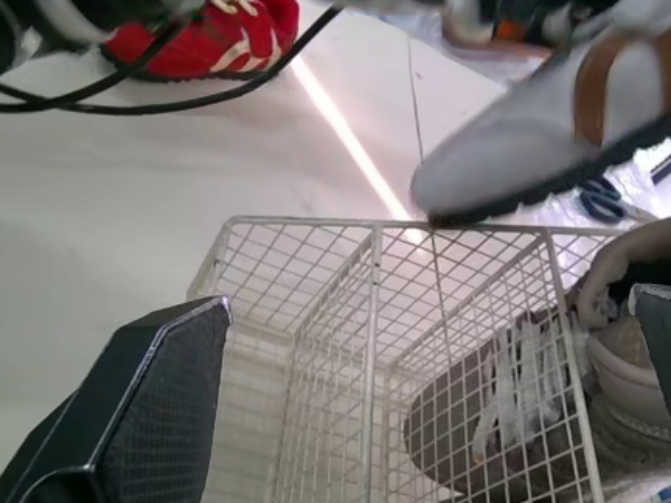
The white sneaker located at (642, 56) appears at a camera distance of 0.177 meters.
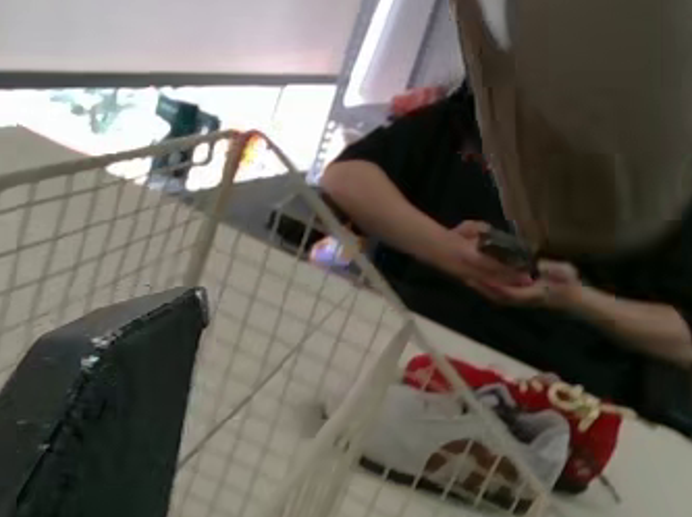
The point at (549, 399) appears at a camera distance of 0.591 meters.
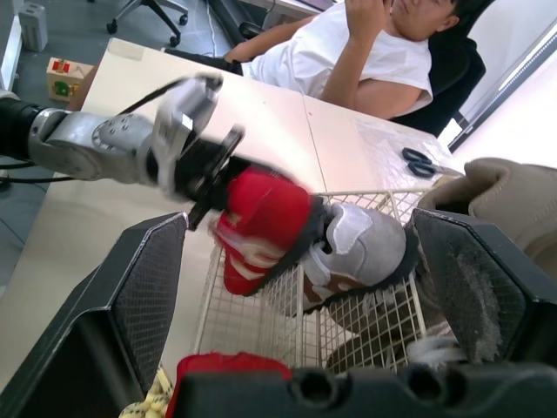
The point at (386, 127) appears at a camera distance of 0.784 meters.
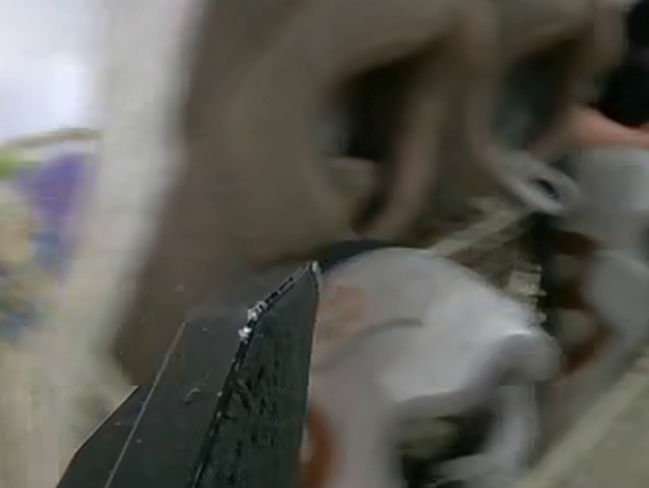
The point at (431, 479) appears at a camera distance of 0.203 meters.
